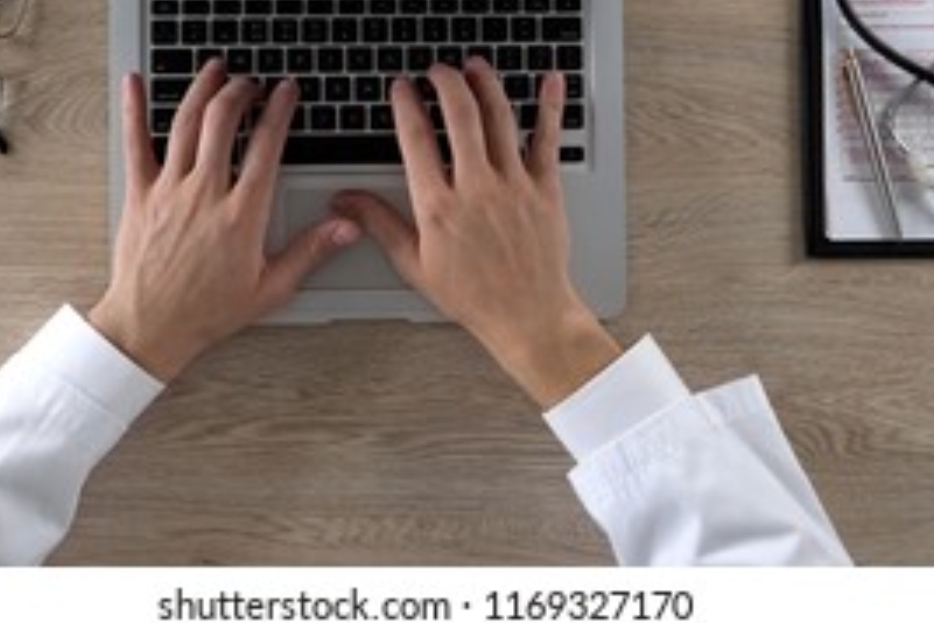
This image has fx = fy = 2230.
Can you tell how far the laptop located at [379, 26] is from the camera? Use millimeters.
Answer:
Approximately 1390 mm
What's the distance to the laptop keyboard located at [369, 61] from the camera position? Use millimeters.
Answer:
Approximately 1390 mm
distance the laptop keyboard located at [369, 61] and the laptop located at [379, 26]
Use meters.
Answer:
Approximately 0.023 m
